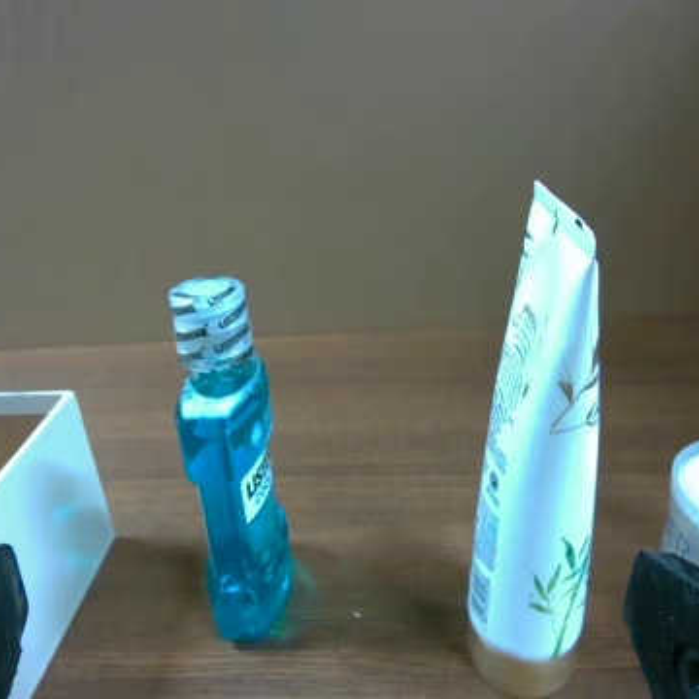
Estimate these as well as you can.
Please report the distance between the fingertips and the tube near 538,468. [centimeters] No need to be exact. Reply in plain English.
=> The distance separating the tube near 538,468 from the fingertips is 14 centimeters.
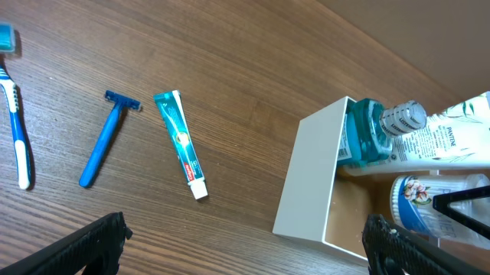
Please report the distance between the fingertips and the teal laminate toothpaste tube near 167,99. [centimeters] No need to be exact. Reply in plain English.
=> The distance separating the teal laminate toothpaste tube near 167,99 from the fingertips is 26 centimeters.
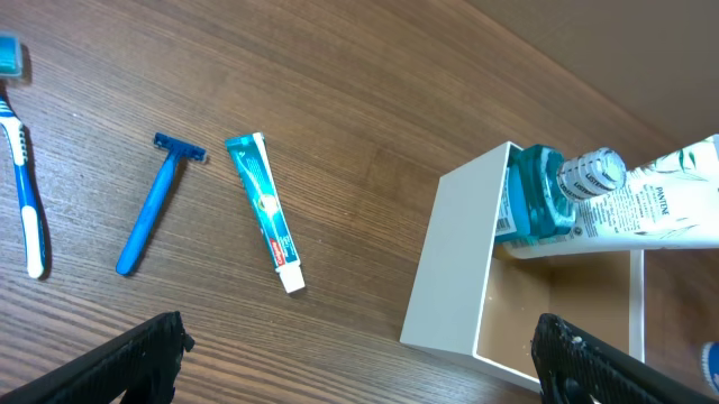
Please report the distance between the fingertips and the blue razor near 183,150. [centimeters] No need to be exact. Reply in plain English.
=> The distance separating the blue razor near 183,150 from the fingertips is 26 centimeters.
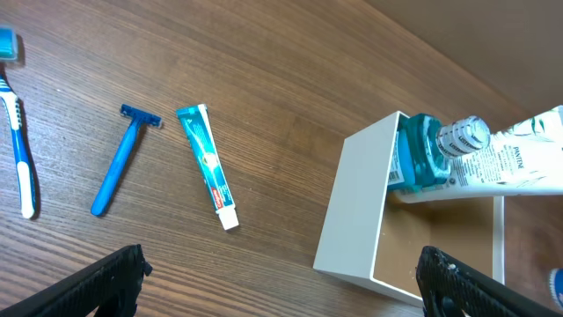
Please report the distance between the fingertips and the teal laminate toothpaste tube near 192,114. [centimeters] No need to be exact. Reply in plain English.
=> The distance separating the teal laminate toothpaste tube near 192,114 from the fingertips is 26 centimeters.
